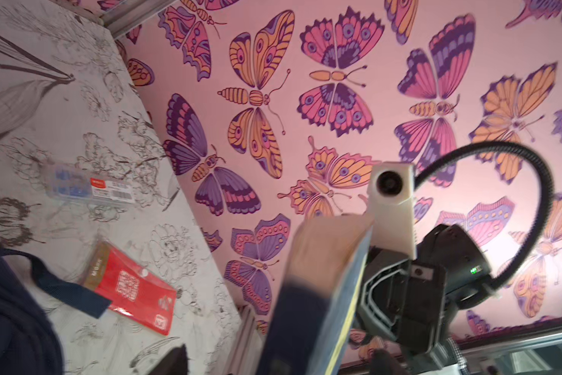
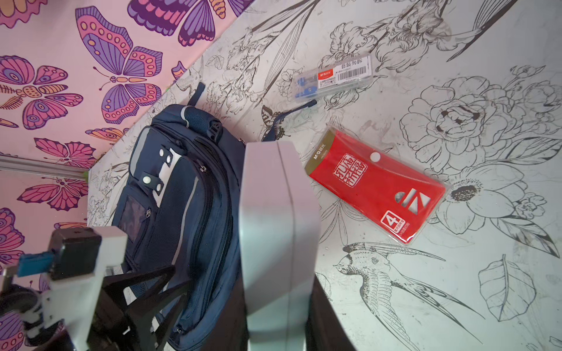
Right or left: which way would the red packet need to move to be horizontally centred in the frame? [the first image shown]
right

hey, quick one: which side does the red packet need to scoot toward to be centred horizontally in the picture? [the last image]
left

